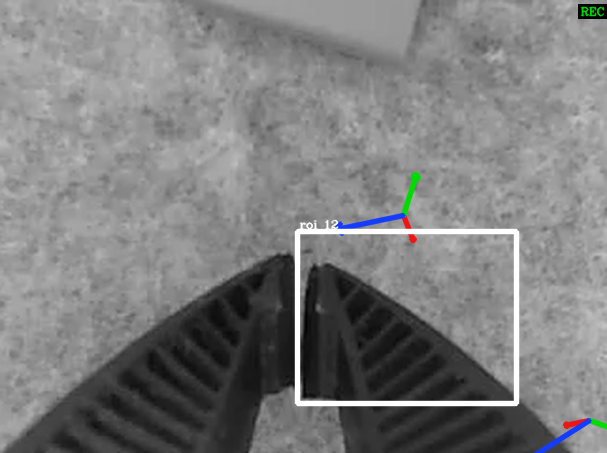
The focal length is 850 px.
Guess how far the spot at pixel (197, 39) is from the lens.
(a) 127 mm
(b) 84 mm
a
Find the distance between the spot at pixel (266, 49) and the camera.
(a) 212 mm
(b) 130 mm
b
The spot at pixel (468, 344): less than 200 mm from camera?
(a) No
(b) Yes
b
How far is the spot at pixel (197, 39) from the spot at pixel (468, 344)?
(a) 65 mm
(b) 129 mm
a
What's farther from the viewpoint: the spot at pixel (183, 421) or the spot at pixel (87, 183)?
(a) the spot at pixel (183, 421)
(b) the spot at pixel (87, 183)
b
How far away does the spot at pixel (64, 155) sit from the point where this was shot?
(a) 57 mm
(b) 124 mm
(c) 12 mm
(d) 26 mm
b
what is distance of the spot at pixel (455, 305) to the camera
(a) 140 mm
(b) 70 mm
a
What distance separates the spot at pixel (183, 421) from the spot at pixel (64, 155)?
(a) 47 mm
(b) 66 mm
a
